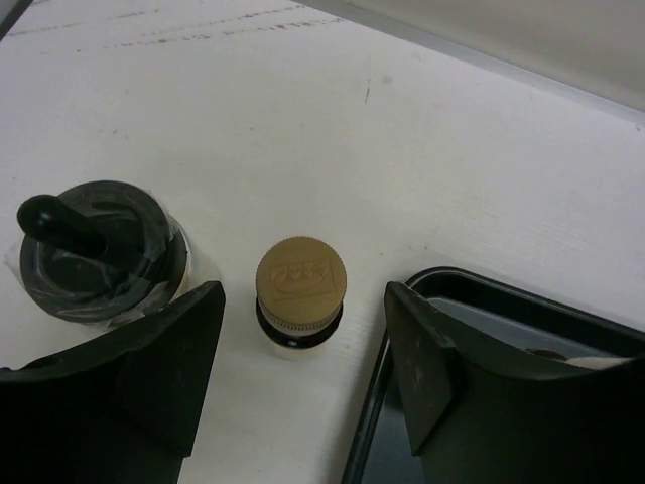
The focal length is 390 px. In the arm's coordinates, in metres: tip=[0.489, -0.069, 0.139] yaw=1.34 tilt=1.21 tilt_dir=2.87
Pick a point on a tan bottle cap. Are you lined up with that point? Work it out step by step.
Tan bottle cap: pixel (300, 277)
Where the gripper would land if lowered vertically: (302, 291)
Gap right in the image: about -0.002 m
Gap up in the image: about -0.003 m
Image right, in the arm's axes = (cos(yaw), sin(yaw)) = (cos(1.34), sin(1.34)) = (0.229, 0.973)
Image up, in the arm's axes = (-sin(yaw), cos(yaw)) = (-0.973, 0.229)
Move = gap right * image right + gap up * image up = -0.002 * (0.229, 0.973) + (-0.003) * (-0.973, 0.229) = (0.002, -0.003) m
Target = tip + move = (0.489, -0.069) + (0.002, -0.003) = (0.491, -0.072) m
Length of the move = sqrt(0.002^2 + (-0.003)^2) = 0.004 m
Lined up (within 0.02 m)? 0.004 < 0.02, so yes
